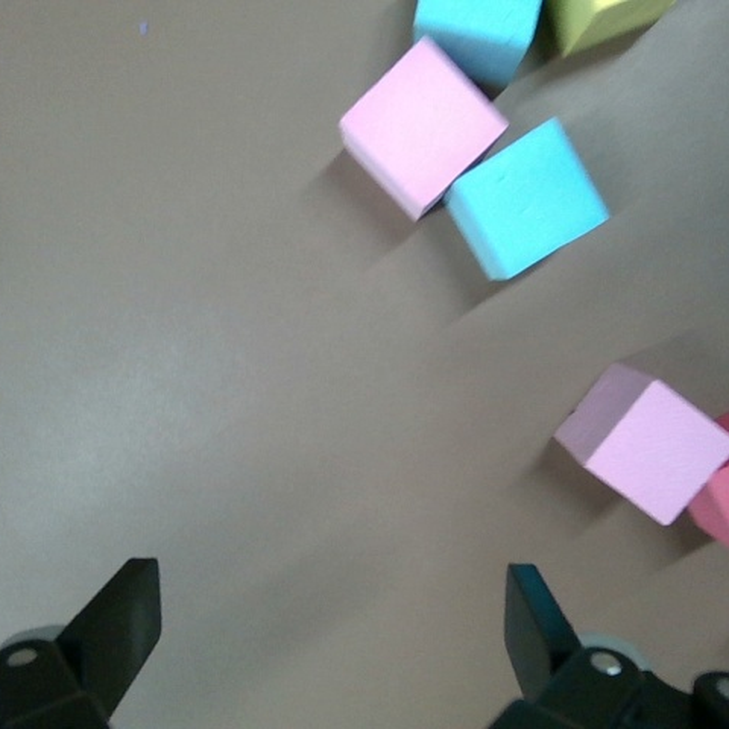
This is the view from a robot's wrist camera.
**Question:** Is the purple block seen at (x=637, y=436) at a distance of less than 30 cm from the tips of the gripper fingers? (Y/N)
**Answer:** Y

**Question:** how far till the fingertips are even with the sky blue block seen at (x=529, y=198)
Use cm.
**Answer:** 15.0 cm

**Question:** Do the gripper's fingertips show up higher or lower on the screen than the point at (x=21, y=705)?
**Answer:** Higher

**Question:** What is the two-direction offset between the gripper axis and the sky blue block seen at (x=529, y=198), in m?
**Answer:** Right: 0.092 m and up: 0.139 m

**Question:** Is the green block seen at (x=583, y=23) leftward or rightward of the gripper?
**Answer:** Right

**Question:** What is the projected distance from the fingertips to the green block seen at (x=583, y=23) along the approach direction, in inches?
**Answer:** 6.5 in

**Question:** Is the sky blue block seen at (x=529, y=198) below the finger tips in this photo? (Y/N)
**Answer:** N

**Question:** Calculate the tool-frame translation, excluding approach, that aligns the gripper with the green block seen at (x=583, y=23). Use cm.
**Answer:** Right: 12.3 cm and up: 23.2 cm

